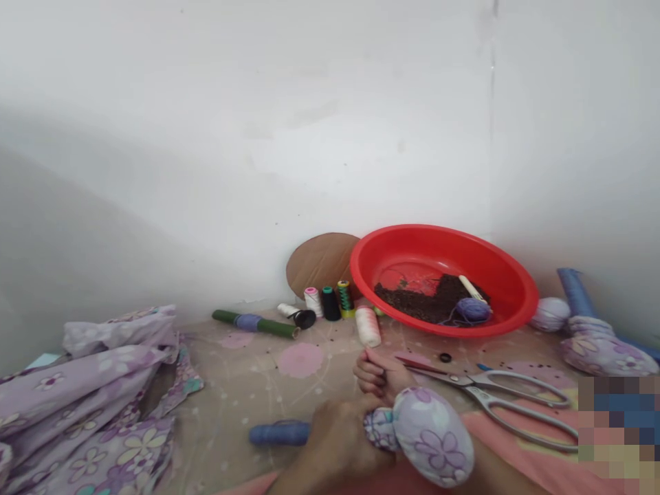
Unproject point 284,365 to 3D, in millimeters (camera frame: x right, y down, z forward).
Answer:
(-94, 321, 439)

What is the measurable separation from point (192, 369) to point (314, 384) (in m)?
0.271

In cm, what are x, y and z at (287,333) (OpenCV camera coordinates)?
(-10.5, 28.4, 52.9)

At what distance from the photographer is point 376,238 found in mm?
576

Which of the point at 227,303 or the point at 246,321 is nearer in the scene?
the point at 246,321

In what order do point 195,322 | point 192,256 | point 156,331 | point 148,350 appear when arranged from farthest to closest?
point 195,322
point 192,256
point 156,331
point 148,350

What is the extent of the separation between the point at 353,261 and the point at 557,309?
41.2cm

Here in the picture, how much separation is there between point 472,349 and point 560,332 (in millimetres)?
192

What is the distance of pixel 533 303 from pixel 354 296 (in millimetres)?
376

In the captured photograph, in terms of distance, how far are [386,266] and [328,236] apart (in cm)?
21.1

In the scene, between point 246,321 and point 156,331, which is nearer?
point 156,331

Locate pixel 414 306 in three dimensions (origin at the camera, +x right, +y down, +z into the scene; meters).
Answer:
(0.211, 0.197, 0.562)

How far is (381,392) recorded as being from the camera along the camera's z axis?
30.1 cm

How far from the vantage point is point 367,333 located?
47.4 centimetres

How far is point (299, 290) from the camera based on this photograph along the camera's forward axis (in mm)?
605

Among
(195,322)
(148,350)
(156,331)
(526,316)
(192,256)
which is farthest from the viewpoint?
(195,322)

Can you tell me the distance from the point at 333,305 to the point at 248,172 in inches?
19.80

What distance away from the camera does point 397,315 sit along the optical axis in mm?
430

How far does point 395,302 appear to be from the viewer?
1.879 ft

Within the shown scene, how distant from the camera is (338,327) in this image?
0.546 meters

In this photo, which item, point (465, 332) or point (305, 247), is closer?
point (465, 332)

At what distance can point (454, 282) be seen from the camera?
638 mm

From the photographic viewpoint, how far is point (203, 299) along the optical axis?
590mm
